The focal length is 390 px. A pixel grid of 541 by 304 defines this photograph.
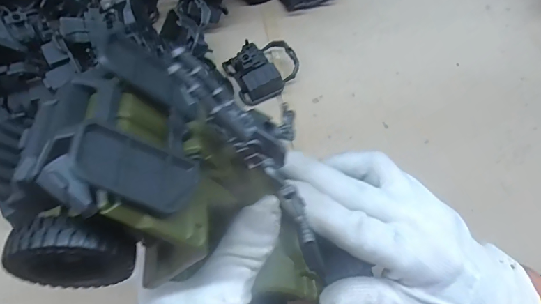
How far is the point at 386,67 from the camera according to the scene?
1.480 ft

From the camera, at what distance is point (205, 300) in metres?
0.173

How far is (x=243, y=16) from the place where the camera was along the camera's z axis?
0.492 meters

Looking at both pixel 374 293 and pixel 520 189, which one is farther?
pixel 520 189

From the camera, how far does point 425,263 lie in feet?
0.643

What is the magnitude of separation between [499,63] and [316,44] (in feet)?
0.709

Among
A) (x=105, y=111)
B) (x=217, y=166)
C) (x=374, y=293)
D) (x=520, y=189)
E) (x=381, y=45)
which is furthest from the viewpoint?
(x=381, y=45)

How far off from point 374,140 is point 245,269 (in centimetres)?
25.9

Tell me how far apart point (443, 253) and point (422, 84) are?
0.947 feet

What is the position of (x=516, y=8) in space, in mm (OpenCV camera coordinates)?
(318, -186, 502)

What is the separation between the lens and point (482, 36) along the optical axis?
1.559 ft

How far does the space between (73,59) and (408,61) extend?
358mm

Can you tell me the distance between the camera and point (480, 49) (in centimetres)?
46.4

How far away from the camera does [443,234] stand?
0.665ft

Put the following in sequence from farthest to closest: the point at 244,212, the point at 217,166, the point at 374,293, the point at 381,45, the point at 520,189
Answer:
the point at 381,45 > the point at 520,189 > the point at 374,293 > the point at 244,212 > the point at 217,166

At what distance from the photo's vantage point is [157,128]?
149 mm

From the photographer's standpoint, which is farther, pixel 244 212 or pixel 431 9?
pixel 431 9

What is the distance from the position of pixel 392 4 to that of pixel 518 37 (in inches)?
6.11

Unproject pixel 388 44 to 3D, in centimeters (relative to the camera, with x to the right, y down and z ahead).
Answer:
(14.3, -12.9, 46.9)

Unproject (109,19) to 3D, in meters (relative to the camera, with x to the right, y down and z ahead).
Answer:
(-0.169, -0.139, 0.407)

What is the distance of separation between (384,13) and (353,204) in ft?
1.216

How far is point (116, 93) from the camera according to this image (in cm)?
14.0
